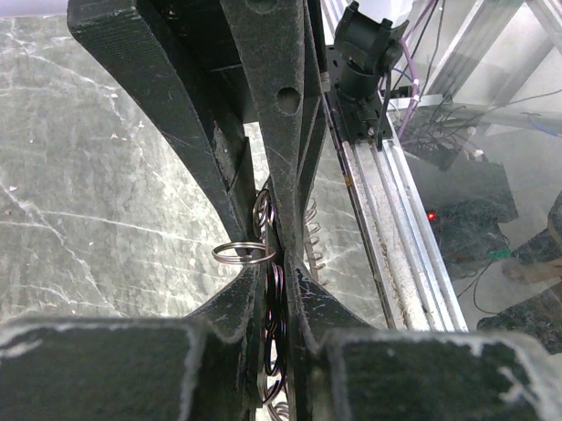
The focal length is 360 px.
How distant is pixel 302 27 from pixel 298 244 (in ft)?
0.284

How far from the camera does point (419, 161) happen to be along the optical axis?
1.762ft

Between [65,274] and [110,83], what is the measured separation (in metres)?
0.307

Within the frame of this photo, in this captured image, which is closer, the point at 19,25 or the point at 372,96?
the point at 372,96

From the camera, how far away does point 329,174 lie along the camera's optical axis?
1.691 feet

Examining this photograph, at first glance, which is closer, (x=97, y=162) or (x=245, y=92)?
(x=245, y=92)

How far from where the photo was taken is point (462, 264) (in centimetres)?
47.1

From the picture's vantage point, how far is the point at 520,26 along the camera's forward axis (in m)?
0.773

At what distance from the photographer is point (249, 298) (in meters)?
0.103

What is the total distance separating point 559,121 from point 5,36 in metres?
0.963

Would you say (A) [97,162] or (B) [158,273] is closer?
(B) [158,273]

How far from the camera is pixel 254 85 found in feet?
0.371

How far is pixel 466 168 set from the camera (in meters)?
0.540

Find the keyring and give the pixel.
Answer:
(275,307)

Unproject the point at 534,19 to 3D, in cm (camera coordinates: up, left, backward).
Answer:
(40.1, -53.1, -74.6)

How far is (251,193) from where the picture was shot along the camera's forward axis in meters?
0.170

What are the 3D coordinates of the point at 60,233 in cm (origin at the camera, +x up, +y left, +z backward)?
(-3.0, 28.2, -45.3)

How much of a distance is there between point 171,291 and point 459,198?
416 mm
